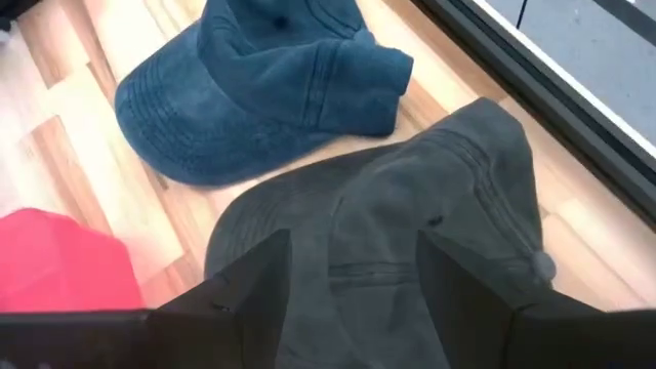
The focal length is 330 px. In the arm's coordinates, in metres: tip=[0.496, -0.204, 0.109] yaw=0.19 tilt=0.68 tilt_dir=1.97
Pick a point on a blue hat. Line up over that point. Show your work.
Blue hat: at (260, 87)
Going straight down, the gripper lands at: (371, 266)
Offset right in the picture ≈ -0.061 m
Offset up in the picture ≈ 0.103 m
Picture right, in the arm's axes = (cos(yaw), sin(yaw)) = (cos(0.19), sin(0.19)) = (0.982, 0.189)
Picture up, in the arm's axes = (-sin(yaw), cos(yaw)) = (-0.189, 0.982)
Move = offset right × picture right + offset up × picture up = -0.061 × (0.982, 0.189) + 0.103 × (-0.189, 0.982) = (-0.079, 0.090) m
Goal = tip + move = (0.496, -0.204) + (-0.079, 0.090) = (0.417, -0.114) m
Length of the move = √((-0.079)² + 0.090²) = 0.120 m
Lined up before moving (within 0.02 m)? 0.120 ≥ 0.02, so no
